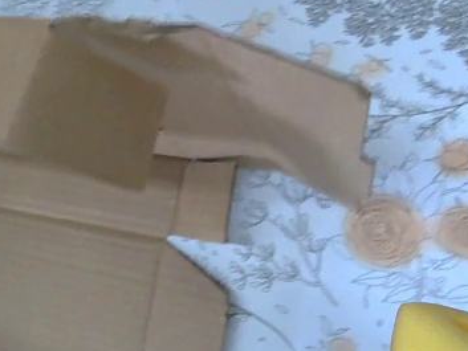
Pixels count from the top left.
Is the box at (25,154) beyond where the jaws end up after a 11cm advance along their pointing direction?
No
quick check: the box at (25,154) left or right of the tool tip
Left
